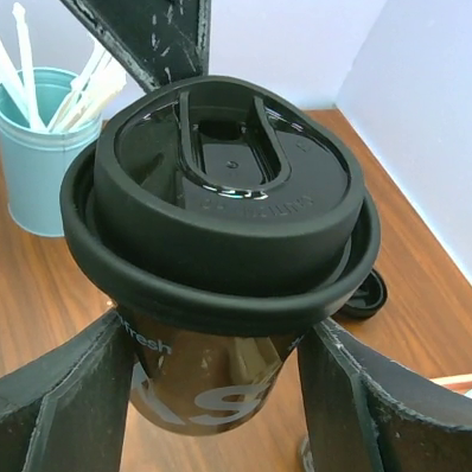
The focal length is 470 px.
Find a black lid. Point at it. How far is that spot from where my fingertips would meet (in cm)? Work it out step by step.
Where the fingertips would meet: pixel (216, 314), depth ~ 14.9 cm
Black lid: pixel (228, 195), depth ~ 10.8 cm
Forward = object depth - fingertip depth = 10.8 - 14.9 = -4.1 cm
Right of the fingertips ~ 0.3 cm
Down from the fingertips ~ -3.3 cm
Distance = sqrt(forward**2 + right**2 + down**2) = sqrt((-4.1)**2 + 0.3**2 + (-3.3)**2) = 5.3 cm
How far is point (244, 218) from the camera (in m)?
0.103
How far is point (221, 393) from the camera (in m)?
0.132
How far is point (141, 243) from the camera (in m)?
0.101
